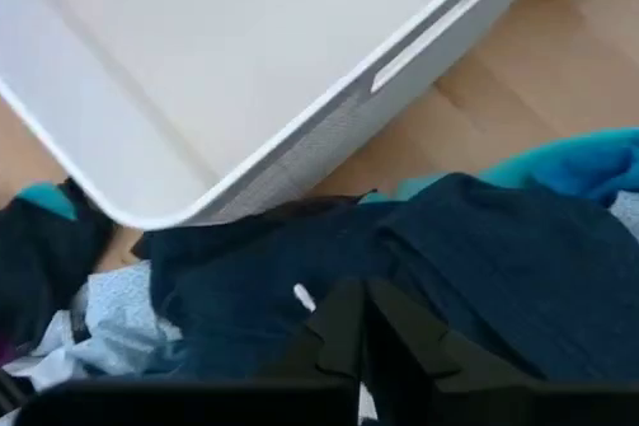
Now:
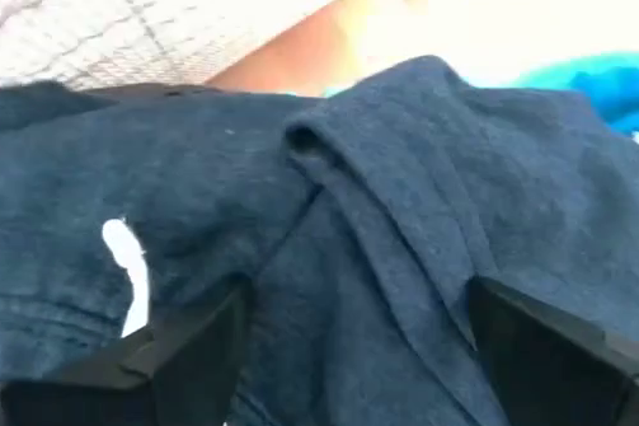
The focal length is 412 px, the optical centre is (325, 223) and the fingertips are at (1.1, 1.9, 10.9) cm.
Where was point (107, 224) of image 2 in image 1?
[295, 287]
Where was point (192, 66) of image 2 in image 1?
[306, 181]
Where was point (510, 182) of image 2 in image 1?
[503, 244]
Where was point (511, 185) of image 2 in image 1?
[504, 246]
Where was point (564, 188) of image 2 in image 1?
[543, 243]
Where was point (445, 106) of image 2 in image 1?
[459, 207]
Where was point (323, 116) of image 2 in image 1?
[392, 222]
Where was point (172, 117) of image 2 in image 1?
[314, 229]
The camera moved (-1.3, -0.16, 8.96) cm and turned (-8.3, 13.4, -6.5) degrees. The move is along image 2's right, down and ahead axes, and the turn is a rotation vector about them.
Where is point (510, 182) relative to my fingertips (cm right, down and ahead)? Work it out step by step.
In image 1: (503, 244)
Lens distortion: small
Without the rotation = (503, 244) rotated by (8.3, -13.4, 6.5) degrees = (398, 198)
Parallax in x = 398 - 510 = -112 px
Pixels from centre = 398 - 325 = 73 px
Depth = (focal length × move right - pixels from centre × move ahead) / parallax = (412 × (-1.3) - 73 × 8.96) / (-112) = (-535.6 - 654.08) / (-112) = -1189.68 / (-112) = 10.6 cm
Right of the camera = (x - centre x) × depth / focal length = (510 - 325) × 10.6 / 412 = 4.8 cm
Down from the camera = (y - centre y) × depth / focal length = (182 - 223) × 10.6 / 412 = -1.1 cm
From the fingertips = (right, down, depth) - fingertips = (4.8, -1.1, 10.6) - (1.1, 1.9, 10.9) = (3.7, -3.0, -0.3) cm
Between the fingers? no
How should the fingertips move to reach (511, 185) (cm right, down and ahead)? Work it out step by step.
In image 1: (504, 246)
Lens distortion: small
Without the rotation = (504, 246) rotated by (8.3, -13.4, 6.5) degrees = (398, 200)
Parallax in x = 398 - 511 = -113 px
Pixels from centre = 398 - 325 = 73 px
Depth = (focal length × move right - pixels from centre × move ahead) / parallax = (412 × (-1.3) - 73 × 8.96) / (-113) = (-535.6 - 654.08) / (-113) = -1189.68 / (-113) = 10.5 cm
Right of the camera = (x - centre x) × depth / focal length = (511 - 325) × 10.5 / 412 = 4.7 cm
Down from the camera = (y - centre y) × depth / focal length = (185 - 223) × 10.5 / 412 = -1.0 cm
From the fingertips = (right, down, depth) - fingertips = (4.7, -1.0, 10.5) - (1.1, 1.9, 10.9) = (3.6, -2.9, -0.4) cm
Between the fingers? no
